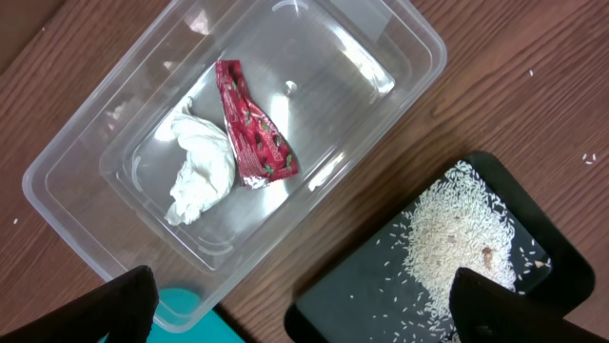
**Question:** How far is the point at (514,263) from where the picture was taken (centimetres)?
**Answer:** The depth is 34.0 centimetres.

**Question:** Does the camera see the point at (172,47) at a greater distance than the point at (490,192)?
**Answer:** No.

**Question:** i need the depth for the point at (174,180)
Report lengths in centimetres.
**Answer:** 34.6 centimetres or so.

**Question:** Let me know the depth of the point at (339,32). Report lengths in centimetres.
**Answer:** That's 32.6 centimetres.

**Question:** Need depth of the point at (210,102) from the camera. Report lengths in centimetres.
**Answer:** Somewhere near 33.7 centimetres.

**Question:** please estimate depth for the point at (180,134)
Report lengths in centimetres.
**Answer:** It's roughly 30.5 centimetres from the lens.

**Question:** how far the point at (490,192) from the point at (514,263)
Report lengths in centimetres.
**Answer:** Somewhere around 8.5 centimetres.

